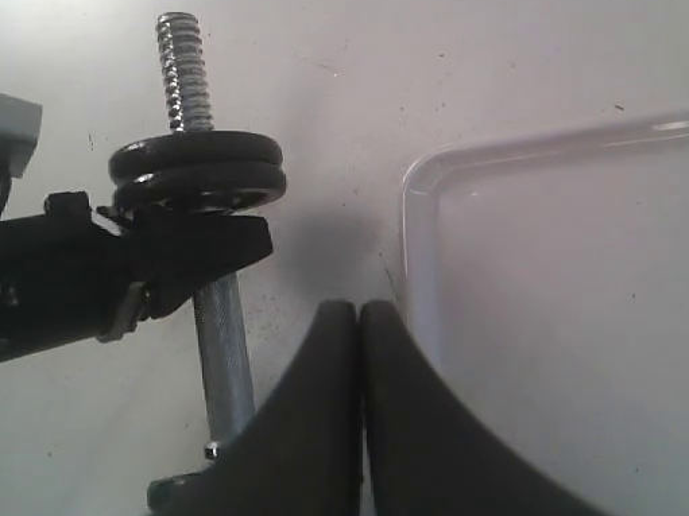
- Distance of the point at [127, 305] from the lens?
(A) 285 millimeters
(B) 624 millimeters
- (A) 285 millimeters
- Compute the depth of the point at [565, 427] in camera coordinates.
(A) 159 millimeters
(B) 332 millimeters
(C) 692 millimeters
- (B) 332 millimeters
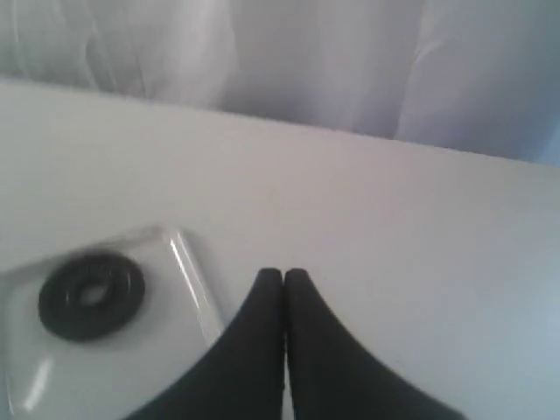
- Distance of the point at [102, 353] from the lens?
(A) 677 millimeters
(B) 385 millimeters
- (B) 385 millimeters
- Compute the depth of the point at [440, 297] in camera coordinates.
(A) 925 millimeters
(B) 450 millimeters
- (B) 450 millimeters
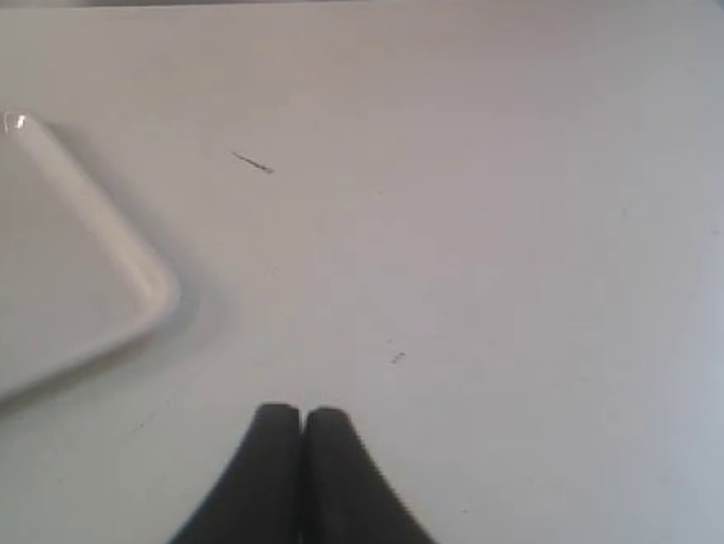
- Distance of the point at [389, 364] from the lens?
(A) 712 millimeters
(B) 503 millimeters
(C) 355 millimeters
(D) 251 millimeters
- (C) 355 millimeters
- Compute the depth of the point at [621, 199] in camera coordinates.
(A) 1870 millimeters
(B) 441 millimeters
(C) 908 millimeters
(D) 3854 millimeters
- (B) 441 millimeters
